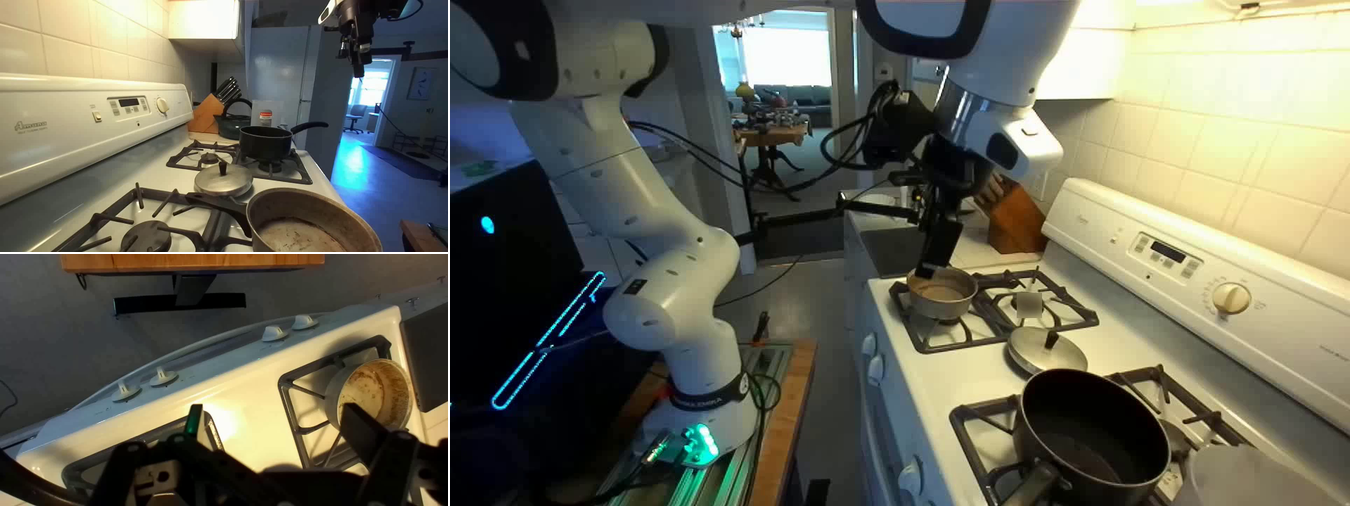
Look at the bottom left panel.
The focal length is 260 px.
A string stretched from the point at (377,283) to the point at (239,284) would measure 777mm.
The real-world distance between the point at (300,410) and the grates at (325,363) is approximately 105mm.
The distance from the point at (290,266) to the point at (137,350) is 813mm.
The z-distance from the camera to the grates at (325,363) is 503mm.
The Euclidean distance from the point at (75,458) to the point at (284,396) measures 377mm.
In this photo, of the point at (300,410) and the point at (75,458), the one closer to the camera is the point at (75,458).
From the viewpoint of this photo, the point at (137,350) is 1142mm away.
